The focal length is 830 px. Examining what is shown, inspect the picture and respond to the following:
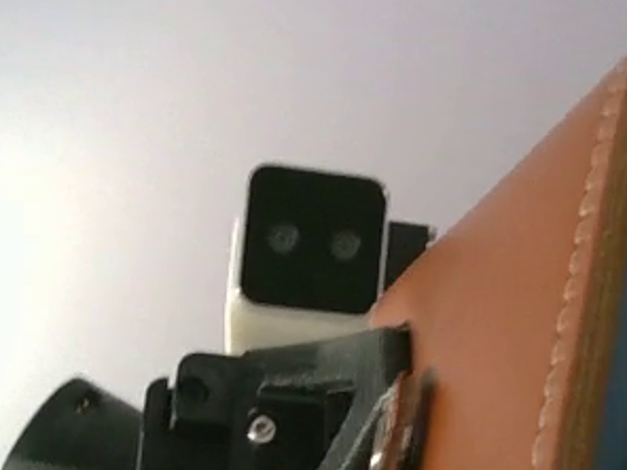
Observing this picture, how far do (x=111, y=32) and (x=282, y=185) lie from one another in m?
0.520

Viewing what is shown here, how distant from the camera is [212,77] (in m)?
0.705

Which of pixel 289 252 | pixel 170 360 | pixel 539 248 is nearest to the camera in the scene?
pixel 539 248

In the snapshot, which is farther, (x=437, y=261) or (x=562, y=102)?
(x=562, y=102)

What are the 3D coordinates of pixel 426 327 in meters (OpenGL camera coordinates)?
(0.018, -0.015, -0.134)

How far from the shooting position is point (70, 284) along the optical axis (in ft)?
2.291

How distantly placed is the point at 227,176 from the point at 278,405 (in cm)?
51.5

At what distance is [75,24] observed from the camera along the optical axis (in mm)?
715

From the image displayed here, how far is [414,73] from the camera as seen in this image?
69.8 centimetres

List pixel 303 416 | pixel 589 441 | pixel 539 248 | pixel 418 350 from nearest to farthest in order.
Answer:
pixel 589 441, pixel 539 248, pixel 418 350, pixel 303 416

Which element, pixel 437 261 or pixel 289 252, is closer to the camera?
pixel 437 261

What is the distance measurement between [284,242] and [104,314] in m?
0.491

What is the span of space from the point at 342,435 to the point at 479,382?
0.212ft

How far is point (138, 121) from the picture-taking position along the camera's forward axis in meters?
0.705

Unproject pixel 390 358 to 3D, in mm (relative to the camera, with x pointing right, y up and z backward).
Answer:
(13, -22, -142)

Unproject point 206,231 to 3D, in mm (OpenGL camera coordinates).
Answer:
(-89, 1, -696)

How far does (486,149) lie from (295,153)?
0.156m

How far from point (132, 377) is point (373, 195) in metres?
0.496

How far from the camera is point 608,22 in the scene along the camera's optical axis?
27.34 inches

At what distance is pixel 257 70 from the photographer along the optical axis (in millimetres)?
704

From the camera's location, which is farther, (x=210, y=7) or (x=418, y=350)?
(x=210, y=7)

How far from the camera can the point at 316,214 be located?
0.788 feet

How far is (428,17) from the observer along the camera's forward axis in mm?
701
